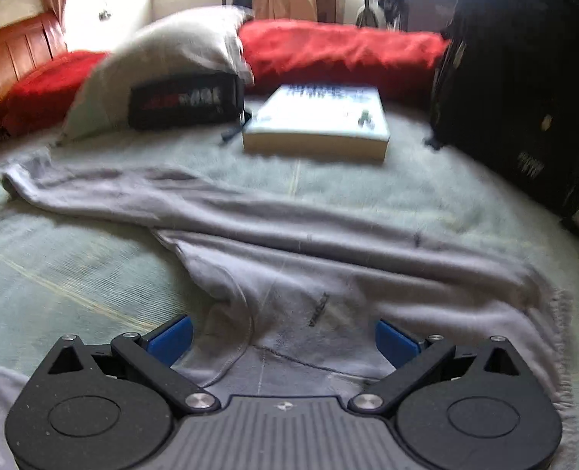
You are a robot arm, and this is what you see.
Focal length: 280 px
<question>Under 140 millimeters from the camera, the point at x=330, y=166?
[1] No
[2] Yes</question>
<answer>[1] No</answer>
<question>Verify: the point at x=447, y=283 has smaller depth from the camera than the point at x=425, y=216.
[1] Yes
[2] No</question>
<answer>[1] Yes</answer>
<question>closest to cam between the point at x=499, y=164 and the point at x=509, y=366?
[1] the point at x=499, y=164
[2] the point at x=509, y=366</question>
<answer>[2] the point at x=509, y=366</answer>
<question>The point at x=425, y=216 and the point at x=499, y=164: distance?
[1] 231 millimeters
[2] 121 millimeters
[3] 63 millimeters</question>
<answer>[1] 231 millimeters</answer>
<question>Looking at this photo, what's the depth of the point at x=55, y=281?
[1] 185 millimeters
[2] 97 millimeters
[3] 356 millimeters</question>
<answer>[1] 185 millimeters</answer>
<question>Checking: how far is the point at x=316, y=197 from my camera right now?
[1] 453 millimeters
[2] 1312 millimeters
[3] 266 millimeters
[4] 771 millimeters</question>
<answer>[3] 266 millimeters</answer>
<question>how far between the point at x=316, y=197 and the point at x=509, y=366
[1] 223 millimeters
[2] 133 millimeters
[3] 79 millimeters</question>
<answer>[1] 223 millimeters</answer>
